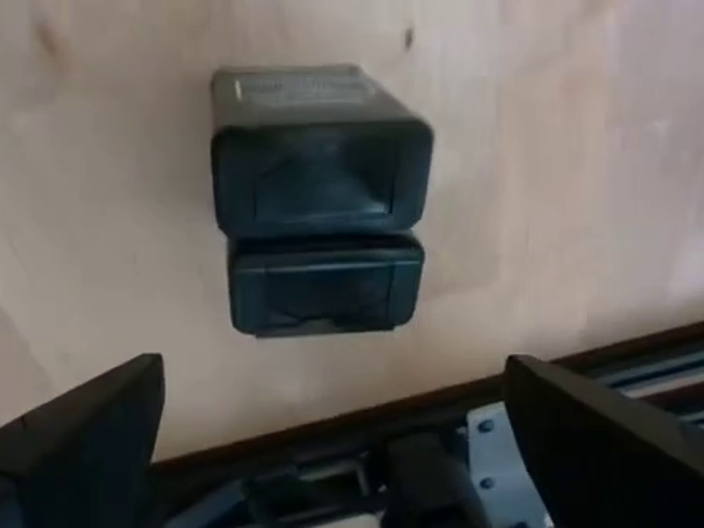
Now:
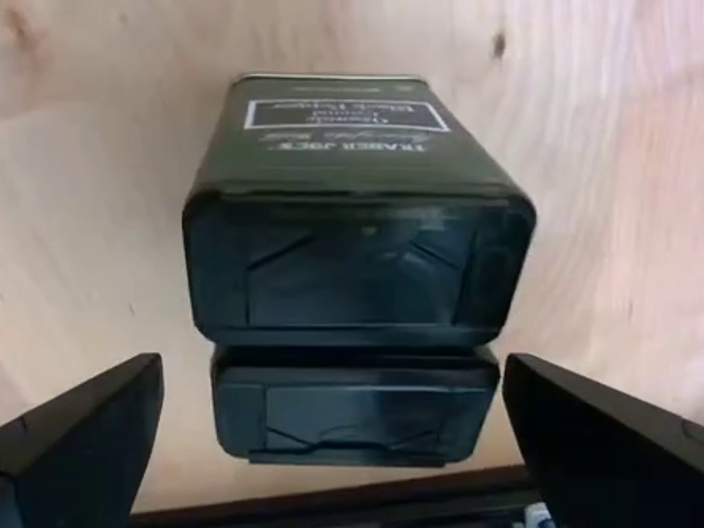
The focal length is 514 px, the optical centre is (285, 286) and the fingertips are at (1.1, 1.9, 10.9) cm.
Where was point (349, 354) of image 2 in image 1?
[322, 241]
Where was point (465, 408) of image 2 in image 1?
[403, 279]
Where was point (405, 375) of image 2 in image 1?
[361, 254]
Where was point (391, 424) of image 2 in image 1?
[353, 296]
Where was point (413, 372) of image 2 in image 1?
[366, 251]
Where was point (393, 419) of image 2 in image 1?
[354, 292]
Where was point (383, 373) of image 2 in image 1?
[346, 254]
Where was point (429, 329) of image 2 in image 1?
[374, 219]
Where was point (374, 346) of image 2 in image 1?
[338, 234]
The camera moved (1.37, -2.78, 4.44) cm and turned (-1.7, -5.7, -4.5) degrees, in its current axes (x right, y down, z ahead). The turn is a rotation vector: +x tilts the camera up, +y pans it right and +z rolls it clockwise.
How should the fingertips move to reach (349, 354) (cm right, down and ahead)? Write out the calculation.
Match in image 1: (322, 241)
Lens distortion: small
With the camera's turn undone = (322, 241) rotated by (1.7, 5.7, 4.5) degrees = (378, 230)
Parallax in y = 230 - 354 = -124 px
Pixels from centre = 230 - 286 = -56 px
Depth = (focal length · move down - pixels from centre · move ahead) / parallax = (514 · (-2.78) - (-56) · 4.44) / (-124) = (-1428.92 - (-248.64)) / (-124) = -1180.28 / (-124) = 9.5 cm
Right of the camera = (x - centre x) · depth / focal length = (349 - 285) · 9.5 / 514 = 1.2 cm
Down from the camera = (y - centre y) · depth / focal length = (354 - 286) · 9.5 / 514 = 1.3 cm
From the fingertips = (right, down, depth) - fingertips = (1.2, 1.3, 9.5) - (1.1, 1.9, 10.9) = (0.1, -0.6, -1.4) cm
Between the fingers? maybe
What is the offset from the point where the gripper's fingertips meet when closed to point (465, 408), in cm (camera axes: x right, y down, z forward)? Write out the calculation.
Match in image 1: (403, 279)
Lens distortion: small
With the camera's turn undone = (403, 279) rotated by (1.7, 5.7, 4.5) degrees = (459, 275)
Parallax in y = 275 - 408 = -133 px
Pixels from centre = 275 - 286 = -11 px
Depth = (focal length · move down - pixels from centre · move ahead) / parallax = (514 · (-2.78) - (-11) · 4.44) / (-133) = (-1428.92 - (-48.84)) / (-133) = -1380.08 / (-133) = 10.4 cm
Right of the camera = (x - centre x) · depth / focal length = (465 - 285) · 10.4 / 514 = 3.6 cm
Down from the camera = (y - centre y) · depth / focal length = (408 - 286) · 10.4 / 514 = 2.5 cm
From the fingertips = (right, down, depth) - fingertips = (3.6, 2.5, 10.4) - (1.1, 1.9, 10.9) = (2.5, 0.6, -0.5) cm
Between the fingers? maybe
